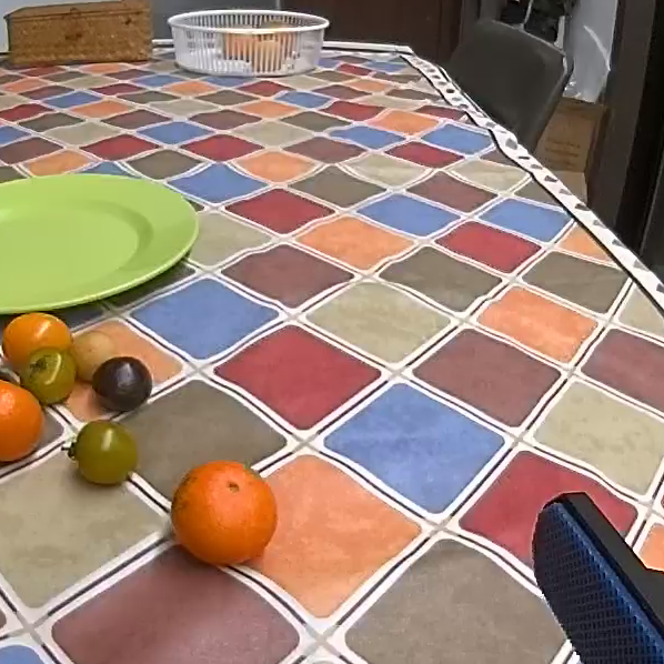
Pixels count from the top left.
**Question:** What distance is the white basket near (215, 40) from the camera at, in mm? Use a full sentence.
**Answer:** The white basket near (215, 40) has a depth from the camera of 990 millimetres.

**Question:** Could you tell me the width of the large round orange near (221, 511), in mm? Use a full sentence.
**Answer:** Edge to edge, the large round orange near (221, 511) spans 39 millimetres.

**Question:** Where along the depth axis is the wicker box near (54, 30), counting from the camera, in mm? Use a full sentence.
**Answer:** From the viewpoint of this photo, the wicker box near (54, 30) is 1088 millimetres away.

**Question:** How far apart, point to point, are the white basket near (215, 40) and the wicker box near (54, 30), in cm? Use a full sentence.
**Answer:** Between the white basket near (215, 40) and the wicker box near (54, 30), the distance is 31 centimetres.

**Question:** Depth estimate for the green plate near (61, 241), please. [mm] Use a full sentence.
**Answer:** The depth of the green plate near (61, 241) is 485 millimetres.

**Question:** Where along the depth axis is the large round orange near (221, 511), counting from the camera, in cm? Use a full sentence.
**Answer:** The range from the camera to the large round orange near (221, 511) is 24 centimetres.

